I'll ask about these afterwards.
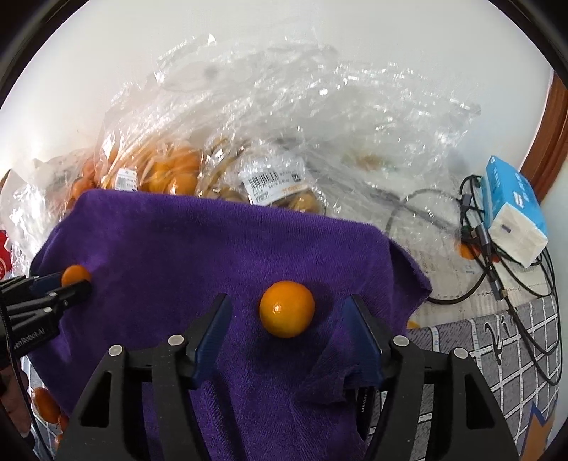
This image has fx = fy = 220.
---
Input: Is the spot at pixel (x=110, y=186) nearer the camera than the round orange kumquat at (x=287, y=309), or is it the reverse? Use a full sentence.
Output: Of the spot at pixel (x=110, y=186) and the round orange kumquat at (x=287, y=309), the one in front from the camera's view is the round orange kumquat at (x=287, y=309).
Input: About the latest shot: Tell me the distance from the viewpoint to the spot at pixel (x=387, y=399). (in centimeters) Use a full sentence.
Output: Along the camera's viewing axis, the spot at pixel (x=387, y=399) is 4.8 cm out.
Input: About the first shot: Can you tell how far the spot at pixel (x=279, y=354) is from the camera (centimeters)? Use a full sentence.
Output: The distance from the camera to the spot at pixel (x=279, y=354) is 12.3 cm.
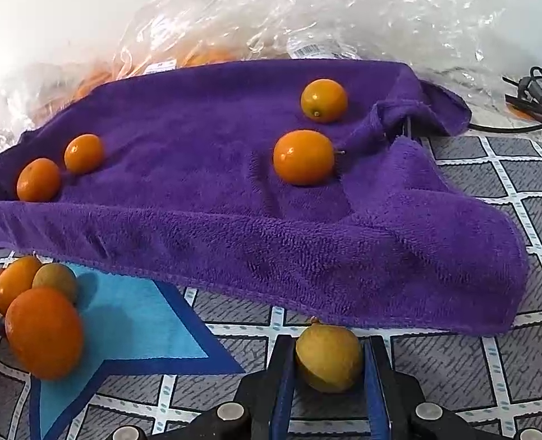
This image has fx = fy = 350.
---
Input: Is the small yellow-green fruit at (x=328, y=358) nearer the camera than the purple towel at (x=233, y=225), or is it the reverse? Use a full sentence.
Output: Comparing how far the small yellow-green fruit at (x=328, y=358) and the purple towel at (x=233, y=225) are from the camera, the nearer is the small yellow-green fruit.
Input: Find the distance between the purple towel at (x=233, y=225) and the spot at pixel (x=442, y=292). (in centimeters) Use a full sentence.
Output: The segment joining the purple towel at (x=233, y=225) and the spot at pixel (x=442, y=292) has a length of 8.1 cm.
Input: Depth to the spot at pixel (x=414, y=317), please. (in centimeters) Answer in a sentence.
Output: The camera's distance to the spot at pixel (x=414, y=317) comes out to 11.9 cm.
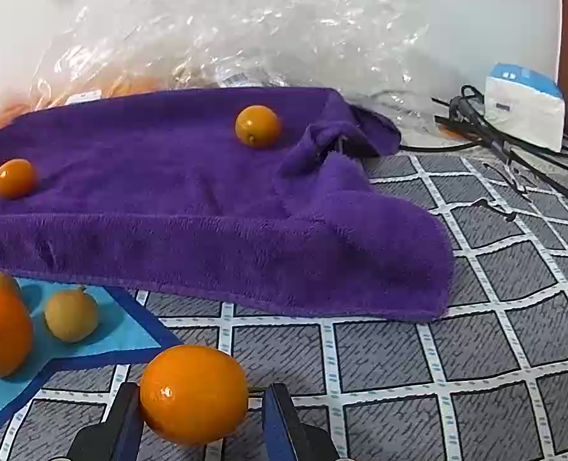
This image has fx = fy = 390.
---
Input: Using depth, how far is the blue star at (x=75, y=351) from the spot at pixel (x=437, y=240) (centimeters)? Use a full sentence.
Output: Taking depth into account, the blue star at (x=75, y=351) and the spot at pixel (x=437, y=240) are 16.6 cm apart.
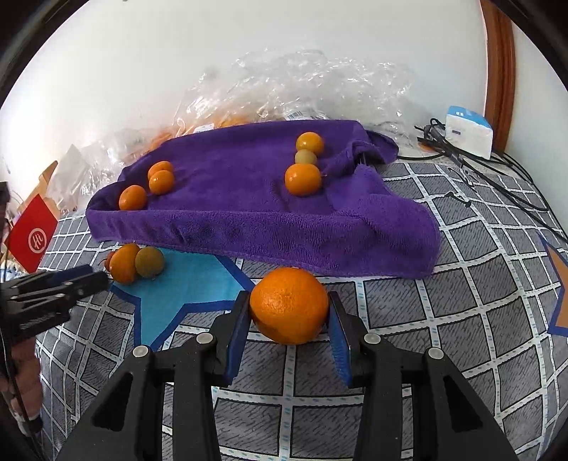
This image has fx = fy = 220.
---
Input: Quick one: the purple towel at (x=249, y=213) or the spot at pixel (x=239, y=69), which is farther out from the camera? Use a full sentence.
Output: Of the spot at pixel (x=239, y=69) and the purple towel at (x=249, y=213), the one with the larger depth is the spot at pixel (x=239, y=69).
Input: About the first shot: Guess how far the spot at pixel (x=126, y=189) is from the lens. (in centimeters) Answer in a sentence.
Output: The camera's distance to the spot at pixel (x=126, y=189) comes out to 18.8 cm.
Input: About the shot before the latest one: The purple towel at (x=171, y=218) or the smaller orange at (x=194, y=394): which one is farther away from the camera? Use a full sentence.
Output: Of the purple towel at (x=171, y=218) and the smaller orange at (x=194, y=394), the more distant from the viewpoint is the purple towel.
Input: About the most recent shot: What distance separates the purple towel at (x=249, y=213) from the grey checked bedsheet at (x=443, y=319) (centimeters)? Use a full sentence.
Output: The purple towel at (x=249, y=213) and the grey checked bedsheet at (x=443, y=319) are 14.3 cm apart.
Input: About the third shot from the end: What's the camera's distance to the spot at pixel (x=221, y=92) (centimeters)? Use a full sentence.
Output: As far as I can tell, the spot at pixel (x=221, y=92) is 30.5 cm from the camera.
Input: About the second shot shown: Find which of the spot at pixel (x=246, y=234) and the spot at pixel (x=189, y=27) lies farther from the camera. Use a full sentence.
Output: Looking at the spot at pixel (x=246, y=234) and the spot at pixel (x=189, y=27), the one further back is the spot at pixel (x=189, y=27).
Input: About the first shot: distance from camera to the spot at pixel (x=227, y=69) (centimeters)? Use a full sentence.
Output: From the lens, the spot at pixel (x=227, y=69) is about 17.2 cm away.
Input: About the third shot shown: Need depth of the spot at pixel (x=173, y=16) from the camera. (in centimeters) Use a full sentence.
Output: Along the camera's viewing axis, the spot at pixel (x=173, y=16) is 39.3 cm out.
